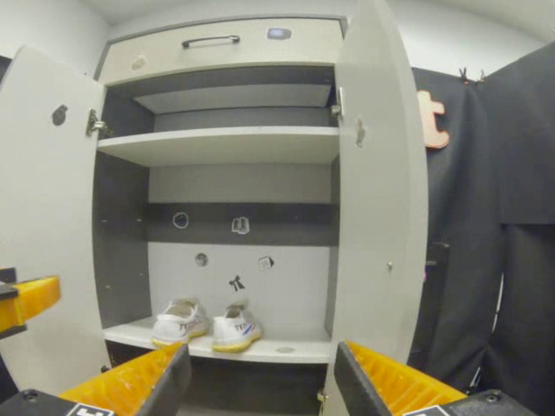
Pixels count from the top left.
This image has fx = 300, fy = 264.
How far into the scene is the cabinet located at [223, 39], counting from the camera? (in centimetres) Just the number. 48.3
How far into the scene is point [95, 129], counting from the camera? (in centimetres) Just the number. 47.9
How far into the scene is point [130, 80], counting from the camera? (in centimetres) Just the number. 49.1
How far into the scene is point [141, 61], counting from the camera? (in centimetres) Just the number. 48.3
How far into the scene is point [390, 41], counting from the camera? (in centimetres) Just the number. 20.8
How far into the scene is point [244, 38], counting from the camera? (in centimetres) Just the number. 48.3
